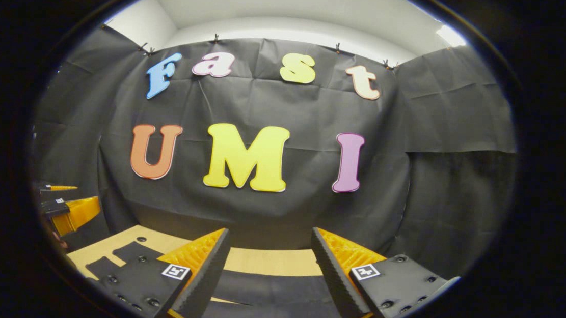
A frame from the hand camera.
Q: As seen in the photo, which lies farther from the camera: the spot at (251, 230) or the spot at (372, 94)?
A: the spot at (372, 94)
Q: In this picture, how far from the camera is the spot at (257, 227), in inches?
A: 25.6 in
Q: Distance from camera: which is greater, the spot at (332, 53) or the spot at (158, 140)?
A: the spot at (332, 53)
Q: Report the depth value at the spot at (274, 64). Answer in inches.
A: 30.7 in
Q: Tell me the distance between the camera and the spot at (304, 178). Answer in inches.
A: 27.4 in
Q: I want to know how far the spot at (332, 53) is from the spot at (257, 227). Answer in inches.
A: 51.1 in
